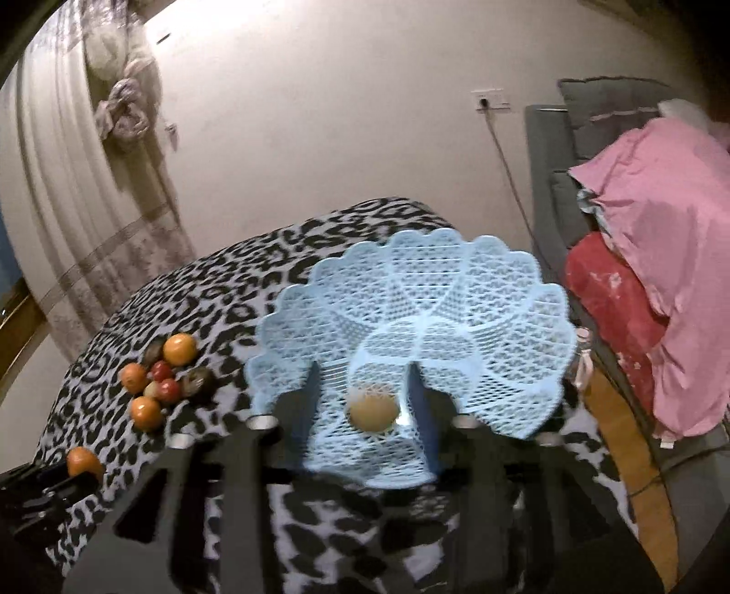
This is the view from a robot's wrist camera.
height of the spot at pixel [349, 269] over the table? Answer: Its height is 42 millimeters.
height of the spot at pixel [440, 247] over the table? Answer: Its height is 47 millimeters.
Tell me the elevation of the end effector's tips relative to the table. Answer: The drop is 69 millimeters.
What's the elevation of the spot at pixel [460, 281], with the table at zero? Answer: Its height is 24 millimeters.
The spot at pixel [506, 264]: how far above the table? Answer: Its height is 48 millimeters.
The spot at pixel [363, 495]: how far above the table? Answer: Its height is 0 millimeters.
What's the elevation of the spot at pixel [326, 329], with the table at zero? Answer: Its height is 17 millimeters.
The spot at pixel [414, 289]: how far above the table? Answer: Its height is 15 millimeters.
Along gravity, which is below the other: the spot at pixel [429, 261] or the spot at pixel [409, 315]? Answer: The spot at pixel [409, 315] is lower.
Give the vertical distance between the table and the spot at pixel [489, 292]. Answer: Its height is 25 millimeters.
